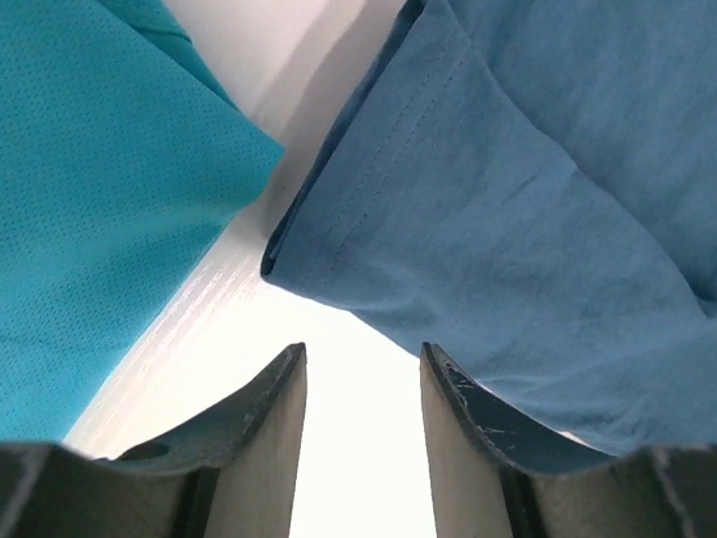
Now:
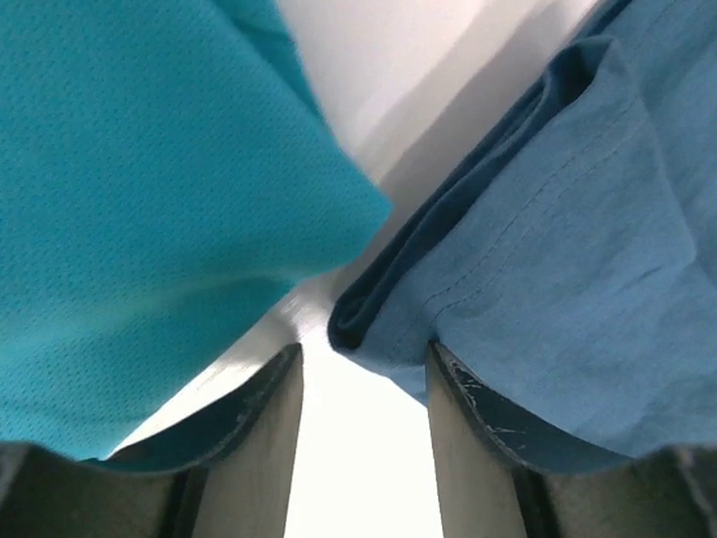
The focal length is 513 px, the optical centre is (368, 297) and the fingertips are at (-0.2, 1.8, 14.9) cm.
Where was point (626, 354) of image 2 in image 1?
[539, 264]
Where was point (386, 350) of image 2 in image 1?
[302, 277]
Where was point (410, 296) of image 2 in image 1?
[309, 226]
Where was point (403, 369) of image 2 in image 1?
[323, 293]
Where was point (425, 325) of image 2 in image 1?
[332, 252]
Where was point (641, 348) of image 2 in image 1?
[554, 258]
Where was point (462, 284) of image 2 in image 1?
[349, 210]
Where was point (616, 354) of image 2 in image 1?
[529, 265]
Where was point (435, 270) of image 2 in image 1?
[322, 200]
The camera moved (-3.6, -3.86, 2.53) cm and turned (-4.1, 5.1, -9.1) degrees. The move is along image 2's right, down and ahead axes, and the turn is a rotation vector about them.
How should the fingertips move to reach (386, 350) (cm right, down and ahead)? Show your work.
Match in image 1: (302, 277)
Lens distortion: small
Without the rotation = (302, 277) rotated by (4.1, -5.1, 9.1) degrees = (262, 225)
Disparity in y = 225 − 350 = -125 px
Pixels from centre = 225 − 297 = -72 px
Depth = (focal length × move down − pixels from centre × move ahead) / disparity = (513 × (-3.86) − (-72) × 2.53) / (-125) = (-1980.18 − (-182.16)) / (-125) = -1798.02 / (-125) = 14.4 cm
Right of the camera = (x − centre x) × depth / focal length = (386 − 368) × 14.4 / 513 = 0.5 cm
Down from the camera = (y − centre y) × depth / focal length = (350 − 297) × 14.4 / 513 = 1.5 cm
From the fingertips = (right, down, depth) − fingertips = (0.5, 1.5, 14.4) − (-0.2, 1.8, 14.9) = (0.7, -0.3, -0.5) cm
If I closed now, would that point be between the fingertips? yes
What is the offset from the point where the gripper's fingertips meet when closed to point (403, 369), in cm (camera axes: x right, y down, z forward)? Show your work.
Match in image 1: (323, 293)
Lens distortion: small
Without the rotation = (323, 293) rotated by (4.1, -5.1, 9.1) degrees = (281, 245)
Disparity in y = 245 − 369 = -124 px
Pixels from centre = 245 − 297 = -52 px
Depth = (focal length × move down − pixels from centre × move ahead) / disparity = (513 × (-3.86) − (-52) × 2.53) / (-124) = (-1980.18 − (-131.56)) / (-124) = -1848.62 / (-124) = 14.9 cm
Right of the camera = (x − centre x) × depth / focal length = (403 − 368) × 14.9 / 513 = 1.0 cm
Down from the camera = (y − centre y) × depth / focal length = (369 − 297) × 14.9 / 513 = 2.1 cm
From the fingertips = (right, down, depth) − fingertips = (1.0, 2.1, 14.9) − (-0.2, 1.8, 14.9) = (1.2, 0.3, 0.0) cm
If I closed now, would that point be between the fingertips? yes
